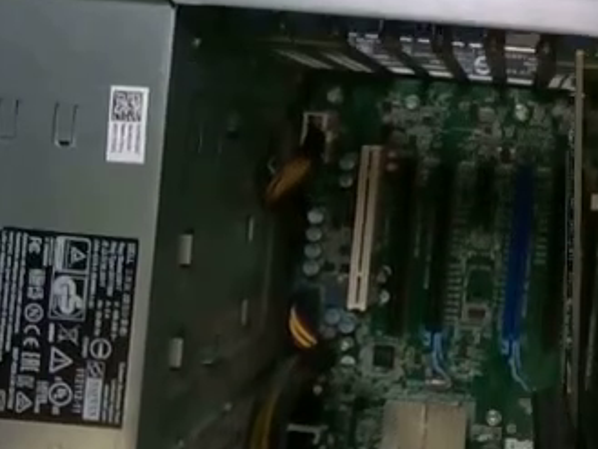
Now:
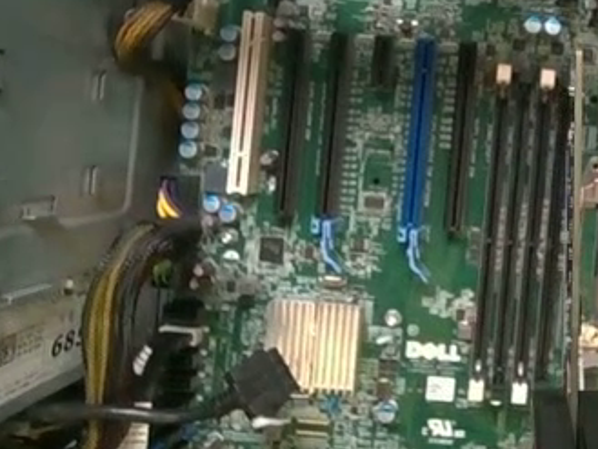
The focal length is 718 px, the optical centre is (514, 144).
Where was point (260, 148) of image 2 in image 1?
[376, 267]
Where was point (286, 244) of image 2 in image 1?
[397, 351]
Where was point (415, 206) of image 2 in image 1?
[514, 316]
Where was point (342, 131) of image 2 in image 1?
[448, 249]
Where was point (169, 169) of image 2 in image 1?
[293, 284]
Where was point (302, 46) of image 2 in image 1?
[413, 175]
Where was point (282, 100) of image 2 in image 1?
[395, 223]
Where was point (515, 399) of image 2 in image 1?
out of view
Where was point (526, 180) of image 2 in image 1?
out of view
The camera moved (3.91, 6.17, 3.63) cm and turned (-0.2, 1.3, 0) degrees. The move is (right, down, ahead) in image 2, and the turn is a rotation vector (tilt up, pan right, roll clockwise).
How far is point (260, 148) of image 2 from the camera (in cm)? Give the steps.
In image 1: (376, 267)
Lens distortion: small
With the camera's turn undone = (376, 267) rotated by (0.2, -1.3, 0) degrees = (359, 265)
Shift in y = 265 - 148 = 117 px
Pixels from centre = 265 - 144 = 121 px
Depth = (focal length × move down - pixels from centre × move ahead) / shift = (718 × 6.17 - 121 × 3.63) / 117 = (4430.06 - 439.23) / 117 = 3990.83 / 117 = 34.1 cm
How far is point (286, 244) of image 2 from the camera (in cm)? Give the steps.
In image 1: (397, 351)
Lens distortion: small
With the camera's turn undone = (397, 351) rotated by (0.2, -1.3, 0) degrees = (380, 349)
Shift in y = 349 - 244 = 105 px
Pixels from centre = 349 - 144 = 205 px
Depth = (focal length × move down - pixels from centre × move ahead) / shift = (718 × 6.17 - 205 × 3.63) / 105 = (4430.06 - 744.15) / 105 = 3685.91 / 105 = 35.1 cm
